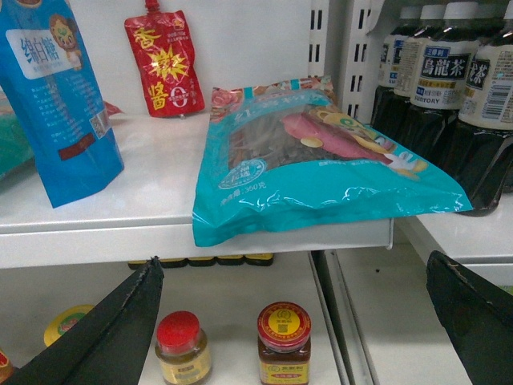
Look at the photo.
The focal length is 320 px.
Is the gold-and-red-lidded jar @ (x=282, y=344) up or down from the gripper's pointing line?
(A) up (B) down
B
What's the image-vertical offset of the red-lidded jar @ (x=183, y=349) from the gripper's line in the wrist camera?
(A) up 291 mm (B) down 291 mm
B
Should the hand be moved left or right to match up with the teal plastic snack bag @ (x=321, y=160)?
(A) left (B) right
B
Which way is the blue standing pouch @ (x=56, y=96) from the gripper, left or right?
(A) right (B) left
B
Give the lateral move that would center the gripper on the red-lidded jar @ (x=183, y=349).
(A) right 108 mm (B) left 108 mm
B
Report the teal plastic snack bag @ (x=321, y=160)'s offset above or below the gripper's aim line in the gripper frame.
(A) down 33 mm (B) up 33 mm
A
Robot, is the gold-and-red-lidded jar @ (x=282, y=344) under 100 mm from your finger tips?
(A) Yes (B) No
B
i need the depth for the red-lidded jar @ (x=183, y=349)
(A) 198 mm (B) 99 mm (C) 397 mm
C
